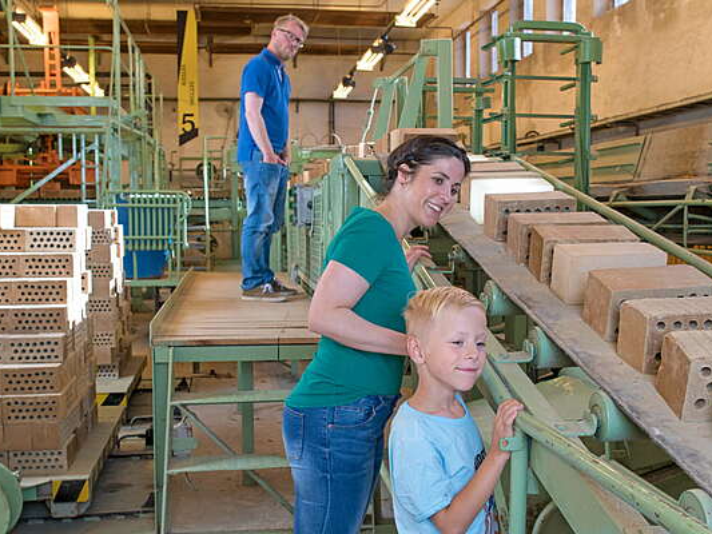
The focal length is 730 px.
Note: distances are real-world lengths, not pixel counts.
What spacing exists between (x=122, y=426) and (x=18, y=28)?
10319 mm

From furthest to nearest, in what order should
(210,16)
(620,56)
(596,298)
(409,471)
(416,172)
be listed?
(210,16), (620,56), (596,298), (416,172), (409,471)

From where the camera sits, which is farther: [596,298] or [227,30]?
[227,30]

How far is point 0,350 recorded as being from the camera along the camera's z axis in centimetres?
462

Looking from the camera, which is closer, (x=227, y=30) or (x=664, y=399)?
(x=664, y=399)

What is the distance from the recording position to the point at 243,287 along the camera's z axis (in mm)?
5309

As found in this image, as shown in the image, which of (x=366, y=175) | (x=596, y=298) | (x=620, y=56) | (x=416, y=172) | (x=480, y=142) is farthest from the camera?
(x=620, y=56)

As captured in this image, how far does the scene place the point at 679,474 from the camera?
10.2 feet

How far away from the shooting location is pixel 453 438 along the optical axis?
1.68m

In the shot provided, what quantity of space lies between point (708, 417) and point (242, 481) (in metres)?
4.18

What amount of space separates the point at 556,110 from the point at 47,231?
12.1m

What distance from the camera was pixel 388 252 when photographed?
1.92 metres

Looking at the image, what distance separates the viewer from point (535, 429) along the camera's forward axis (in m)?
1.48

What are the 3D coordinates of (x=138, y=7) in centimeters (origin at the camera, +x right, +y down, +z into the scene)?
(-585, -698, 1977)

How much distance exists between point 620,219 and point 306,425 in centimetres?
173

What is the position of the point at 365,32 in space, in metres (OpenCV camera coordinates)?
(0.28, -6.96, 21.76)

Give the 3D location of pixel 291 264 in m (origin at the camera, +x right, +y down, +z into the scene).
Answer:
(-0.66, -0.02, 7.56)

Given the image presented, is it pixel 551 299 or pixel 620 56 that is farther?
pixel 620 56

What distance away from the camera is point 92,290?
7.13 m

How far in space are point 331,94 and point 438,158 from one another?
21385mm

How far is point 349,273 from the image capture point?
1.85 metres

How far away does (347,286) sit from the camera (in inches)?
72.7

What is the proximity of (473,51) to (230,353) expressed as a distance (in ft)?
57.0
